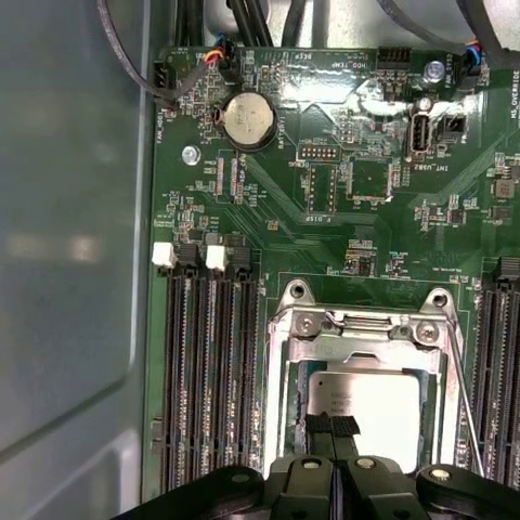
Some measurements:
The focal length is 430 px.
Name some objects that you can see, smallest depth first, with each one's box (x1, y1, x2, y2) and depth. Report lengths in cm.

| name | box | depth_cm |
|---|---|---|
| black cable | [96, 0, 208, 101] | 15.5 |
| black memory slot | [483, 290, 512, 480] | 16.2 |
| black memory slot | [238, 281, 258, 465] | 17.2 |
| black memory slot | [211, 280, 233, 469] | 17.3 |
| black memory slot | [187, 277, 209, 481] | 17.3 |
| black memory slot | [164, 276, 184, 491] | 17.8 |

